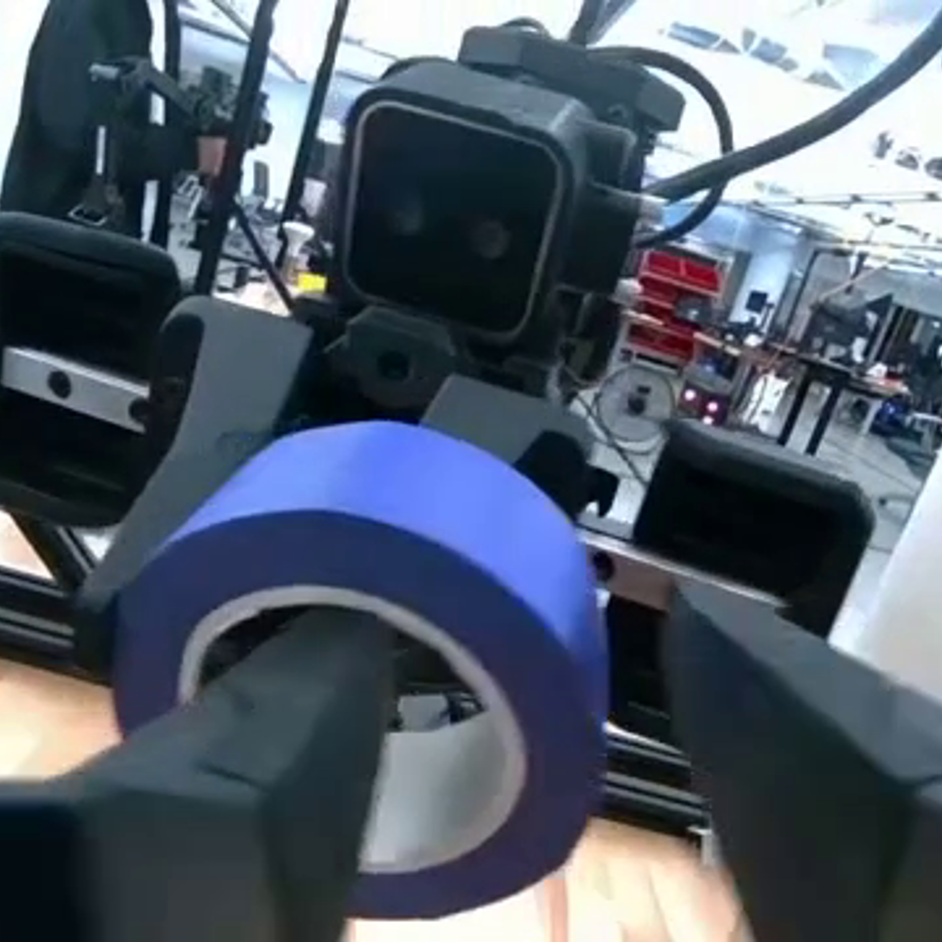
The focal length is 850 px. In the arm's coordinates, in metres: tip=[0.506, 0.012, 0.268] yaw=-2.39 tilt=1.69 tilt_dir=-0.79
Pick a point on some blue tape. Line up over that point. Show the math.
Blue tape: at (375, 511)
Where the gripper would land: (538, 612)
Offset right in the picture: about -0.023 m
Offset up in the picture: about -0.010 m (measured parallel to the ground, though from here the point appears above the landing spot)
Picture right, in the arm's axes = (cos(yaw), sin(yaw)) = (cos(-2.39), sin(-2.39)) = (-0.731, -0.683)
Picture up, in the arm's axes = (-sin(yaw), cos(yaw)) = (0.683, -0.731)
Move = offset right * picture right + offset up * picture up = -0.023 * (-0.731, -0.683) + (-0.010) * (0.683, -0.731) = (0.010, 0.023) m
Target = tip + move = (0.506, 0.012) + (0.010, 0.023) = (0.516, 0.035) m
Distance to move = sqrt(0.010^2 + 0.023^2) = 0.025 m
Already lined up (within 0.02 m)? 0.025 >= 0.02, so no
